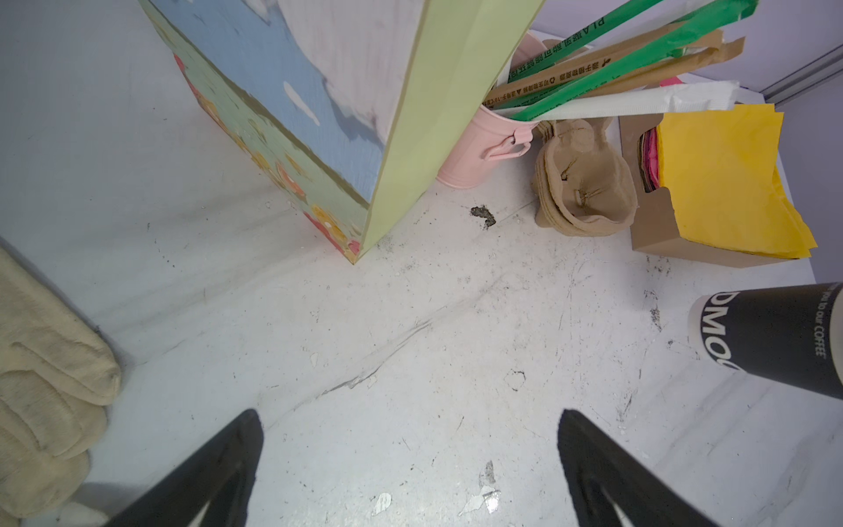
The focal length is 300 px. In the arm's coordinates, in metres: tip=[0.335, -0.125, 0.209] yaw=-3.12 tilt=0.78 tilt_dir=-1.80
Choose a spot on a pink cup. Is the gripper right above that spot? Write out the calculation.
Pink cup: at (493, 136)
Going straight down, the gripper lands at: (361, 379)
Error right in the image ~ 0.093 m
Error up in the image ~ 0.186 m
Image right, in the arm's axes = (cos(yaw), sin(yaw)) = (cos(-3.12), sin(-3.12)) = (-1.000, -0.022)
Image up, in the arm's axes = (-sin(yaw), cos(yaw)) = (0.022, -1.000)
Move = error right * image right + error up * image up = 0.093 * (-1.000, -0.022) + 0.186 * (0.022, -1.000) = (-0.089, -0.188) m
Goal = tip + move = (0.335, -0.125) + (-0.089, -0.188) = (0.246, -0.313) m
Length of the move = sqrt((-0.089)**2 + (-0.188)**2) = 0.208 m
Lined up (within 0.02 m)? 0.208 >= 0.02, so no
